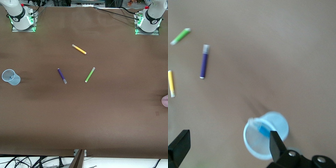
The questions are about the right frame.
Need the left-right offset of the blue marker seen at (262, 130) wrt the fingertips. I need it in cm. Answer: 6.5 to the right
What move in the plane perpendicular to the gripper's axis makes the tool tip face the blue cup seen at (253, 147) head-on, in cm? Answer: 4.5 to the right, 11.5 down
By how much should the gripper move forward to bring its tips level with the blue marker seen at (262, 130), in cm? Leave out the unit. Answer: 15.4
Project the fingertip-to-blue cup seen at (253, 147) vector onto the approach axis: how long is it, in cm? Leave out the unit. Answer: 15.8
